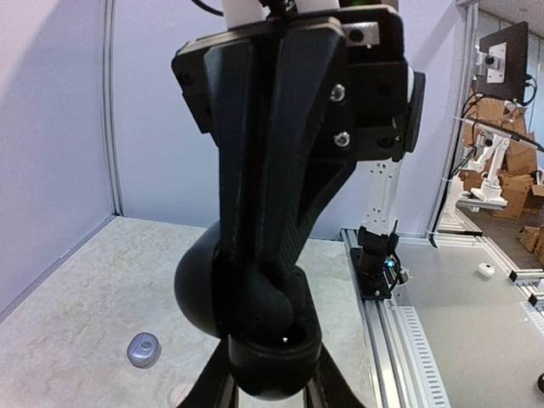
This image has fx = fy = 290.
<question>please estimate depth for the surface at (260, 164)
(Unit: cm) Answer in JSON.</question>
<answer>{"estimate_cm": 8}</answer>
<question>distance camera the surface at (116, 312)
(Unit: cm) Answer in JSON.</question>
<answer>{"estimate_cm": 48}</answer>
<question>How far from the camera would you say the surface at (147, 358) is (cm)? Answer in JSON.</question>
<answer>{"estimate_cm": 38}</answer>
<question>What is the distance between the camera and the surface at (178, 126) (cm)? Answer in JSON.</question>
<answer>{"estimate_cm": 78}</answer>
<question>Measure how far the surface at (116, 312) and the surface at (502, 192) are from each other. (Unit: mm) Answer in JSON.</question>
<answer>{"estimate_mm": 4121}</answer>
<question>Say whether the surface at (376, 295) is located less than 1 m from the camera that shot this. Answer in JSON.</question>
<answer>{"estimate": true}</answer>
